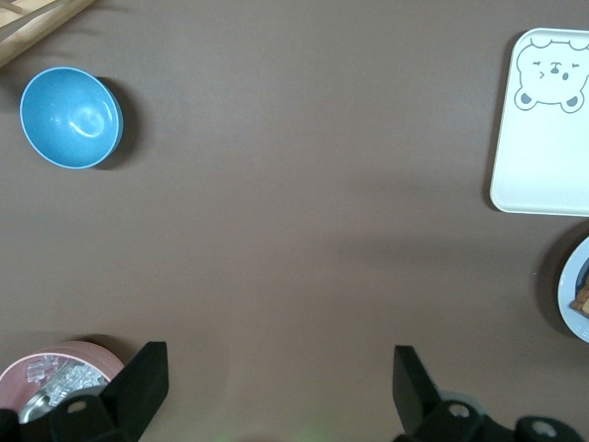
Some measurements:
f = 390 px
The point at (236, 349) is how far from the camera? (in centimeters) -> about 65.3 cm
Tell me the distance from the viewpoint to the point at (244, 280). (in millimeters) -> about 627 mm
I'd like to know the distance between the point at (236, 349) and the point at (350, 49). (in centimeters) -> about 50.9 cm
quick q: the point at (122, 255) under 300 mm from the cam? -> no
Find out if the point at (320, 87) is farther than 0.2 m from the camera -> yes
